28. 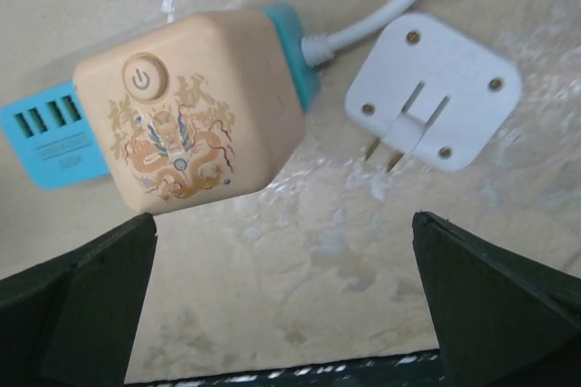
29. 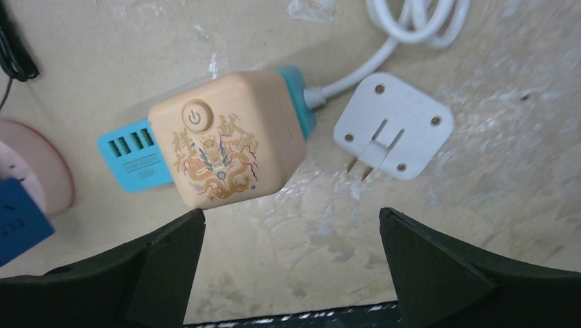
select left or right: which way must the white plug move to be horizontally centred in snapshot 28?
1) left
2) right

1) left

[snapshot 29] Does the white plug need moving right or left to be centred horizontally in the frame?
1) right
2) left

2) left

